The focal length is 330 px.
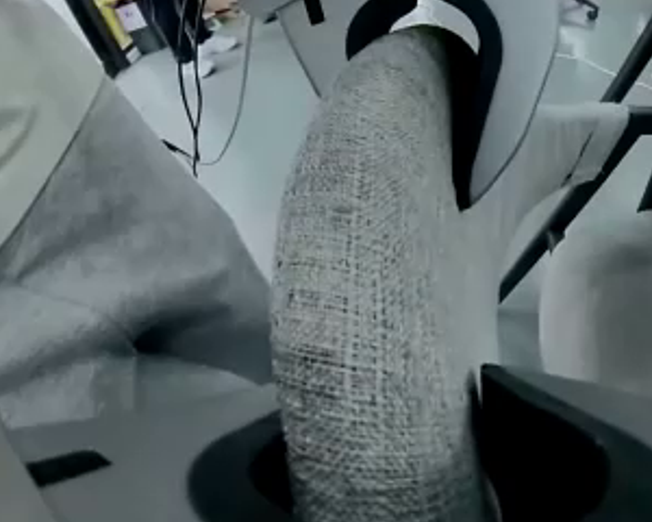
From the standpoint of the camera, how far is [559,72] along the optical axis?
1154mm

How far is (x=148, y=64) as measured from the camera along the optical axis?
7.735ft

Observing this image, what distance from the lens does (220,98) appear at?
70.50 inches

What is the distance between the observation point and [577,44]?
1205mm

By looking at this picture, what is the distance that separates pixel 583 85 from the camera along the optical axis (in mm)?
1079

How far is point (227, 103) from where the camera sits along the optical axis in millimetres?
1756

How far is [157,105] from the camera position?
199.4cm
